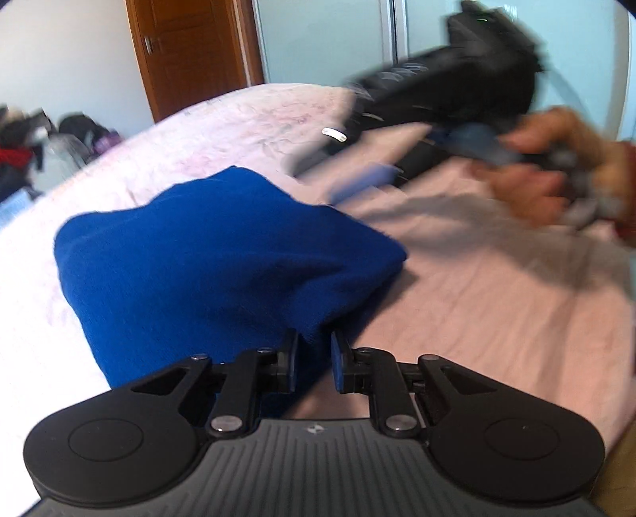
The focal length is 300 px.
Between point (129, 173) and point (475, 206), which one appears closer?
point (475, 206)

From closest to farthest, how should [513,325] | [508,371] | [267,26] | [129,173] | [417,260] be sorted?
1. [508,371]
2. [513,325]
3. [417,260]
4. [129,173]
5. [267,26]

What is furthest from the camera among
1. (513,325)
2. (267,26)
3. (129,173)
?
(267,26)

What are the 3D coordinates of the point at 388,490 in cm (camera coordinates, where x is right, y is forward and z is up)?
(1.3, 3.9, -3.9)

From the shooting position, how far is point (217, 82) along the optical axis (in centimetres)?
208.5

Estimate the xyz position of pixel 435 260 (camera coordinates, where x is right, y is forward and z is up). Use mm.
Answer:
(88, 206, 3)

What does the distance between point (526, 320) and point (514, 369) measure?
0.130 ft

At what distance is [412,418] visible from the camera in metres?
0.06

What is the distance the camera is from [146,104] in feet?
5.91

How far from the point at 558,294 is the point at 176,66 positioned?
259.0cm

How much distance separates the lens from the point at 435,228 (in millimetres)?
232

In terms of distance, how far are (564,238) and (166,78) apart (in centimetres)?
253.4

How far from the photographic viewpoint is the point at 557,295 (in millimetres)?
167

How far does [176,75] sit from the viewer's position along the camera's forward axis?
1813mm

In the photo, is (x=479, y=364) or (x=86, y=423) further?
(x=479, y=364)

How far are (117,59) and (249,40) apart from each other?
125.6 cm

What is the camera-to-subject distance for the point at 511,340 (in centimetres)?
15.0

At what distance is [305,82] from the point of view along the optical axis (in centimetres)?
111.8

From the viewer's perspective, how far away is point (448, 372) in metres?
0.08

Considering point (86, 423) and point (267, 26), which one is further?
point (267, 26)

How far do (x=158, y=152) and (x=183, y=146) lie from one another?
5.5 centimetres

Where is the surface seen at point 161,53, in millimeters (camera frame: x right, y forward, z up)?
(-1187, 1624, 1623)

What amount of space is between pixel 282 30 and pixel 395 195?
123.5 cm
